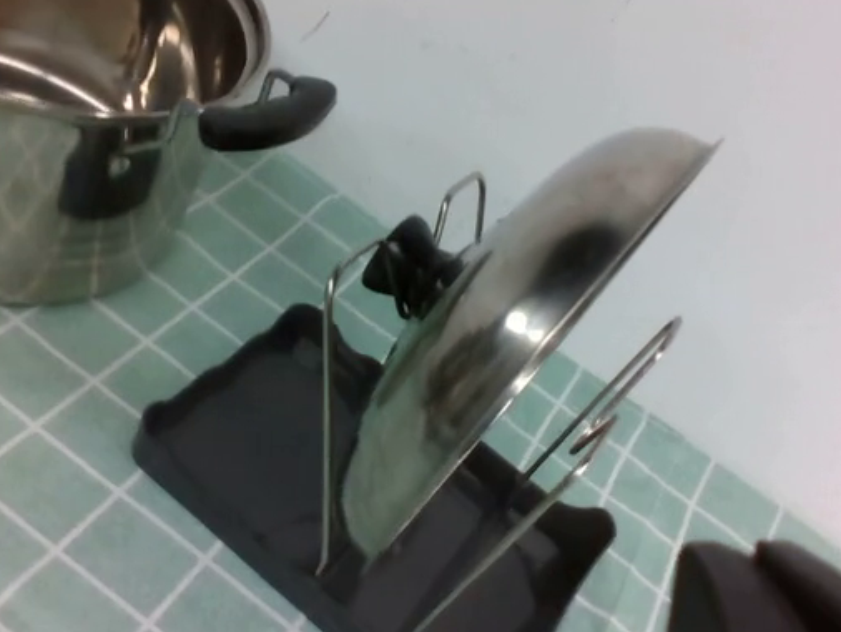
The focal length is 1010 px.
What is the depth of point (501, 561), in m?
0.50
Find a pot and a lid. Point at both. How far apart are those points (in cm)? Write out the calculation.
Pot: pixel (30, 83), depth ≈ 58.3 cm
Lid: pixel (537, 270), depth ≈ 31.9 cm
Difference across the image ≈ 27.3 cm
Depth difference = 58.3 − 31.9 = 26.4 cm
Total distance = √(difference across the image² + depth difference²) = √(27.3² + 26.4²) = 38.0 cm
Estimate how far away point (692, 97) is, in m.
0.52
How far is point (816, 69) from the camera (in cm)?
48.0
